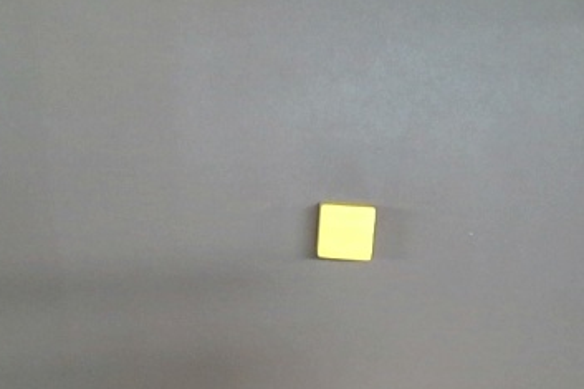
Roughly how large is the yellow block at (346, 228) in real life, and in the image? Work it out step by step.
Physical span ≈ 5.0 cm
Opposite edges: (346, 204), (346, 259)
Apparent span = 259 − 204 = 55 px
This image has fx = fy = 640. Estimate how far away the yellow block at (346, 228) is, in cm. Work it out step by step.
Distance from the camera = focal length × physical span ÷ apparent span = 640 × 5.0 ÷ 55 = 58.2 cm
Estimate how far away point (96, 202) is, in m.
0.63
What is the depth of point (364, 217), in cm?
59.0
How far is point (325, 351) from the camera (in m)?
0.66
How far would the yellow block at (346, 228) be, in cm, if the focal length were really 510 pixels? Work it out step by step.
Distance from the camera = focal length × physical span ÷ apparent span = 510 × 5.0 ÷ 55 = 46.4 cm
